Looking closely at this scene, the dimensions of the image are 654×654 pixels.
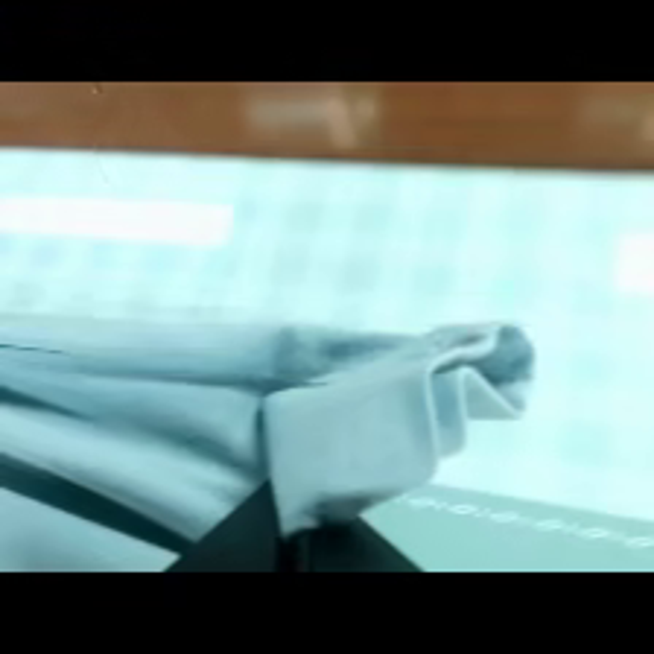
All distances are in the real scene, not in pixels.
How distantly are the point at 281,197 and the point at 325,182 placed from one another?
0.165 feet

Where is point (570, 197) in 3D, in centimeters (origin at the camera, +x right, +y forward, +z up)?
(28.5, 66.8, 16.6)

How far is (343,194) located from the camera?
0.721 metres

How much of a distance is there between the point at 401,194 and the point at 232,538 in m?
0.622

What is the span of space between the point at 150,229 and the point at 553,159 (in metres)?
0.430

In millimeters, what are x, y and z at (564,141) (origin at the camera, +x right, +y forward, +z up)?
(280, 670, 222)

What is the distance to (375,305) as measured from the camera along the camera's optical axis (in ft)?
2.182

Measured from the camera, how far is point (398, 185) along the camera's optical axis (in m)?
0.716

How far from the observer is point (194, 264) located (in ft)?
2.340

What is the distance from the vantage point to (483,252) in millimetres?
673

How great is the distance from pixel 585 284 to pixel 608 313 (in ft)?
0.119

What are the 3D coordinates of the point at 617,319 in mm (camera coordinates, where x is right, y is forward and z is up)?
(306, 616, 40)

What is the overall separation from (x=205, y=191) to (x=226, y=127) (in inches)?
2.92

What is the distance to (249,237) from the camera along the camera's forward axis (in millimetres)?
717

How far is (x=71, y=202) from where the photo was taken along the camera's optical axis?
0.769 metres

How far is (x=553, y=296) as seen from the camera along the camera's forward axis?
0.640m

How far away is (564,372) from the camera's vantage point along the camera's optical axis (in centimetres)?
60.6

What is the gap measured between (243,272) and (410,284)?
0.565ft
